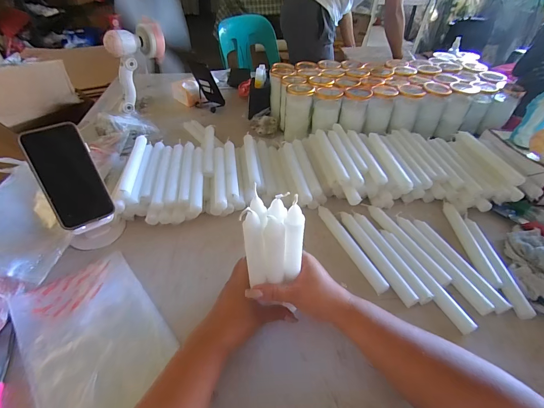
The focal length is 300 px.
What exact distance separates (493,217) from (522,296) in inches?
7.84

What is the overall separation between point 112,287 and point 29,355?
0.12 m

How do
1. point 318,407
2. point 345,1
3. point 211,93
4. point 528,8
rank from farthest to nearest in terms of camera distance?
point 528,8
point 345,1
point 211,93
point 318,407

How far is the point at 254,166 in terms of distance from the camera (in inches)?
25.08

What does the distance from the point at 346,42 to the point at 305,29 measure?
639mm

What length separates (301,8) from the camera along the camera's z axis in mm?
1379

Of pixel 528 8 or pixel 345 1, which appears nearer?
pixel 345 1

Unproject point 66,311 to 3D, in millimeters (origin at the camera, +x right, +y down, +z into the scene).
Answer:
(-294, 154, 424)

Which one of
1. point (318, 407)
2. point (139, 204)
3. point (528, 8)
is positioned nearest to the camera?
point (318, 407)

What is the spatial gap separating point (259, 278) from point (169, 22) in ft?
2.07

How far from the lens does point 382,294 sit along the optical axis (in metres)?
0.46

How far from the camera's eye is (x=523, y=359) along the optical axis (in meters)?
0.40

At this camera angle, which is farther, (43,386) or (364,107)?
(364,107)

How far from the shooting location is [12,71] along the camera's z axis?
3.183ft

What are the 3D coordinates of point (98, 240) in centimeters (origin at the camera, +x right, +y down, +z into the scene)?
(-31.2, 6.5, 53.2)

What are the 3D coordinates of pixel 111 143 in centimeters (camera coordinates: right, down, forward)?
(-38.7, -14.6, 71.5)

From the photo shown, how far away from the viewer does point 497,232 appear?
0.56m

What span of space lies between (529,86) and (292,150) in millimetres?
724

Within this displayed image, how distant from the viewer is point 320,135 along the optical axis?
27.49 inches

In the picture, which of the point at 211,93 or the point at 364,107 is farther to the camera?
the point at 211,93

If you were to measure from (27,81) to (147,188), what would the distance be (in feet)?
2.79

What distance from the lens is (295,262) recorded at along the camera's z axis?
351mm

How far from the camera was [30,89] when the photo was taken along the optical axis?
102.2 cm
